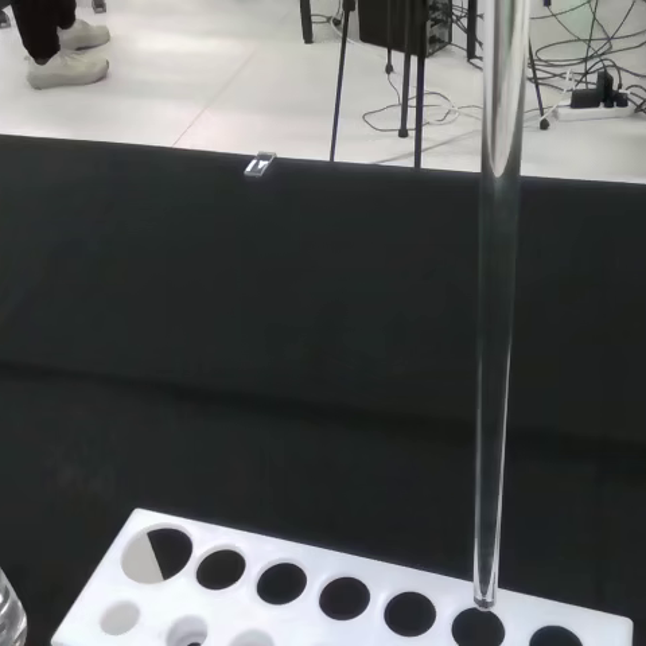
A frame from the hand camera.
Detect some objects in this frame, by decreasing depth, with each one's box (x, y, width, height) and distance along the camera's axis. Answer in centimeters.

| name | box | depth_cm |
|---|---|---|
| beige shoe | [58, 19, 52, 32] | 298.6 |
| beige shoe | [27, 50, 82, 39] | 283.1 |
| white power strip | [554, 101, 81, 20] | 256.6 |
| white power strip | [51, 510, 582, 136] | 35.7 |

